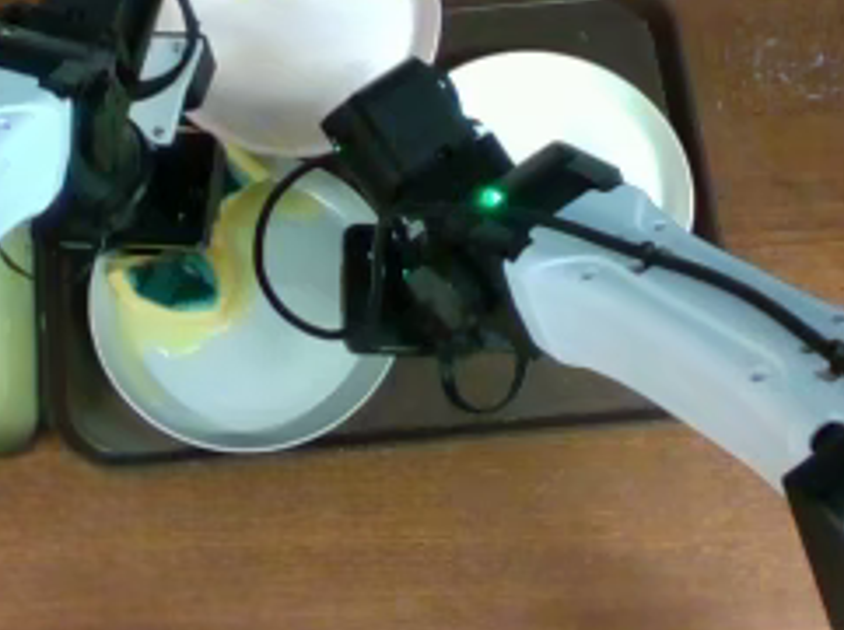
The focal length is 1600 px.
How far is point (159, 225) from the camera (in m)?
0.843
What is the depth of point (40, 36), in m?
0.698
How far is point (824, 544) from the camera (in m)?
0.468
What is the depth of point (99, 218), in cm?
81.4
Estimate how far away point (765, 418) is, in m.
0.507
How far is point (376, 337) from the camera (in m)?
0.820
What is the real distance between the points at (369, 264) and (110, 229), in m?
0.136
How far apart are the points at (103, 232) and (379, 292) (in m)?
0.147
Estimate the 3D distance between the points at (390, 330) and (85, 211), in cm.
16.7
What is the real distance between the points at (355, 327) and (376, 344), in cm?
1.4
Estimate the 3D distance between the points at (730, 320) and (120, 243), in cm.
38.5
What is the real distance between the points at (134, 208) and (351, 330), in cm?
12.8
